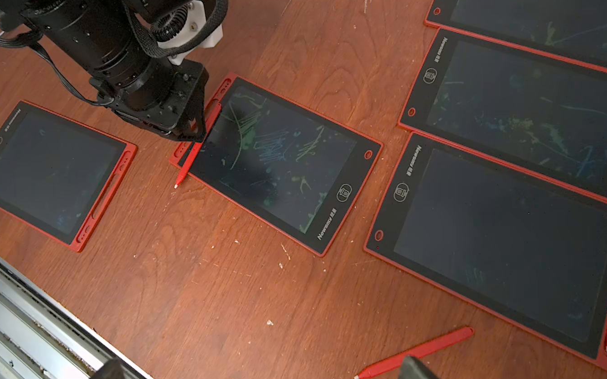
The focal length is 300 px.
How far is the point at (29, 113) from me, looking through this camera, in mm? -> It's roughly 390 mm from the lens.
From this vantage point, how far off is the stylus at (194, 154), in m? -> I'd say 0.362 m.
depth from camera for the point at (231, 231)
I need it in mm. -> Roughly 332 mm from the viewpoint.
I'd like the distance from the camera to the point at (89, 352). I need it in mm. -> It's about 293 mm away.
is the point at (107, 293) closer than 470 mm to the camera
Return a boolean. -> true
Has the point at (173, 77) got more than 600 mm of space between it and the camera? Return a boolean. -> false
